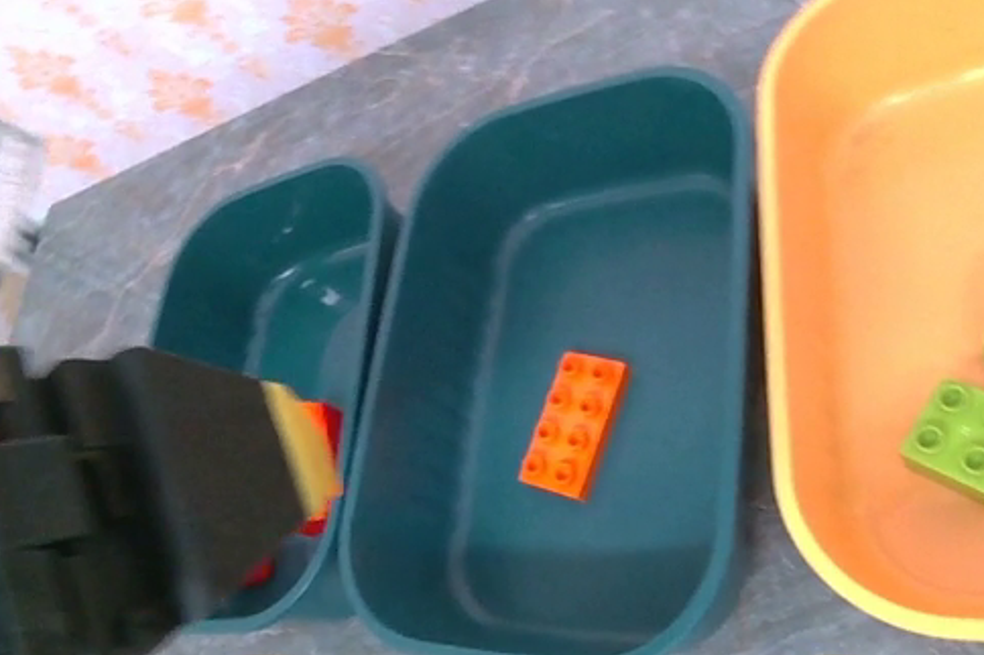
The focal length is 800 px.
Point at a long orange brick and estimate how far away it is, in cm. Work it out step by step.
Pixel: (574, 424)
Edges: (550, 491), (598, 356)
Span in pixels = sqrt((598 - 550)^2 + (491 - 356)^2) = 143 px
Actual span: about 6.3 cm
Distance from the camera = focal length * actual span / span in pixels = 800 * 6.3 / 143 = 35.2 cm
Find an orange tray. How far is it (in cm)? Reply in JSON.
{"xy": [865, 180], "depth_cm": 33.2}
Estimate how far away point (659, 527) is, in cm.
32.7
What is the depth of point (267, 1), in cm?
52.2
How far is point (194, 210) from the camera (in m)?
0.600
